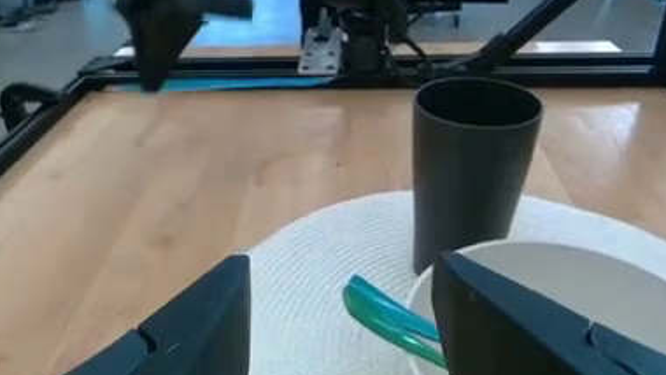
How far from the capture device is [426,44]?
0.810 meters

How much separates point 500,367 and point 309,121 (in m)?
0.563

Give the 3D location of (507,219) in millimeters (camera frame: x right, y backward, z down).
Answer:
(109, -368, 20)

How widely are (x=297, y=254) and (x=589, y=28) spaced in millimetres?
3146

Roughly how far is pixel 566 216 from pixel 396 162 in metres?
0.158

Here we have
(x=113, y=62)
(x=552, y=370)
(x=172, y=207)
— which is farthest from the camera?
(x=113, y=62)

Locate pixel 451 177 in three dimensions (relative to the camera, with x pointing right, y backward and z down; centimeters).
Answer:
(6.9, -34.4, -0.6)

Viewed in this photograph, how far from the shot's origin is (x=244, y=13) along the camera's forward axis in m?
0.422

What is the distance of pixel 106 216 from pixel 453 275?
1.441 feet

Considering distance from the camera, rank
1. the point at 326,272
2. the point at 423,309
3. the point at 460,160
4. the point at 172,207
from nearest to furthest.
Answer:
the point at 423,309, the point at 460,160, the point at 326,272, the point at 172,207

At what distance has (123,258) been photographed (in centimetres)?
43.0

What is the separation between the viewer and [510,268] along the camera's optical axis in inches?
13.33

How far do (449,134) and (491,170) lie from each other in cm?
3.3

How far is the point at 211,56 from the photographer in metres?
0.795

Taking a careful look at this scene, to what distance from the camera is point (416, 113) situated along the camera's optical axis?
0.348m

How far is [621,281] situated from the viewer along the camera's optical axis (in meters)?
0.320

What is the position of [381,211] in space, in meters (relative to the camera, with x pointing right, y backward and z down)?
(0.039, -0.481, 0.020)

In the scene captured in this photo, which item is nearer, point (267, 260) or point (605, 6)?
point (267, 260)

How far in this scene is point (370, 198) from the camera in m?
0.497

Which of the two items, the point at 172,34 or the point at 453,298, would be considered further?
the point at 172,34

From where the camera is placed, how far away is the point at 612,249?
17.09 inches

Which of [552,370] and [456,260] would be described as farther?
[456,260]

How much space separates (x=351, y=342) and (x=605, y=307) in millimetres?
146
